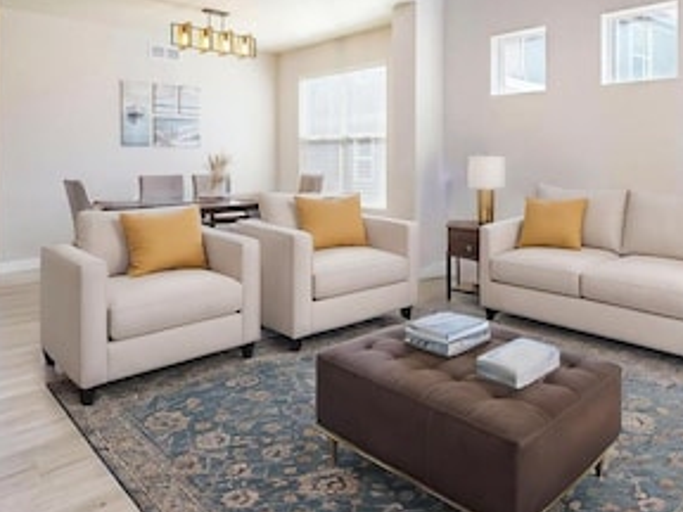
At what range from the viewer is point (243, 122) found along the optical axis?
24.4 ft

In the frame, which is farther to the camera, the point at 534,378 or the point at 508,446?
the point at 534,378

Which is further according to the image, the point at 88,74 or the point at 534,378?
the point at 88,74

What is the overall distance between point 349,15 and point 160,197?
8.80ft

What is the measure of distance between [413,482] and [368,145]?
523 centimetres

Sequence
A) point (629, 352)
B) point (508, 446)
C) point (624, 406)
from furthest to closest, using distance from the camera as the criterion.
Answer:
point (629, 352) > point (624, 406) > point (508, 446)

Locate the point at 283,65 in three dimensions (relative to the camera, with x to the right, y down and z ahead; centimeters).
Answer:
(-70, -255, 752)

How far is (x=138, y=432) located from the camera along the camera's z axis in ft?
8.21

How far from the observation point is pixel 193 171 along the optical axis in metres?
7.16

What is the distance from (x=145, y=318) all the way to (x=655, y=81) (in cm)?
366

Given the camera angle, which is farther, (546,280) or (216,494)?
(546,280)

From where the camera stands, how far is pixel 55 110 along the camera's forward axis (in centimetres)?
613

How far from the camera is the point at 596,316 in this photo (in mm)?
3247

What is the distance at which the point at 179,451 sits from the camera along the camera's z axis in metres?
2.33

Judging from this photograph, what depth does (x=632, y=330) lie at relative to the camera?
309 cm

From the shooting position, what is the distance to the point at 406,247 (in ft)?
12.7

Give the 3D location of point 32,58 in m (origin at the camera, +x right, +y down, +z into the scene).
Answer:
(-2.98, -1.98, 5.92)

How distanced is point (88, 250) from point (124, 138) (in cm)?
367

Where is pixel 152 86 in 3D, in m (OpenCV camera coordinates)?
(-2.08, -1.97, 6.71)

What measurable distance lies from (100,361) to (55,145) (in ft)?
13.6

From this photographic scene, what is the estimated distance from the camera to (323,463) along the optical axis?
2167 mm

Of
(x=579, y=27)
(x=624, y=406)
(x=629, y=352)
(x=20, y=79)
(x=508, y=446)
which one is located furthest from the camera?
(x=20, y=79)

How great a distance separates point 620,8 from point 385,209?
331 cm
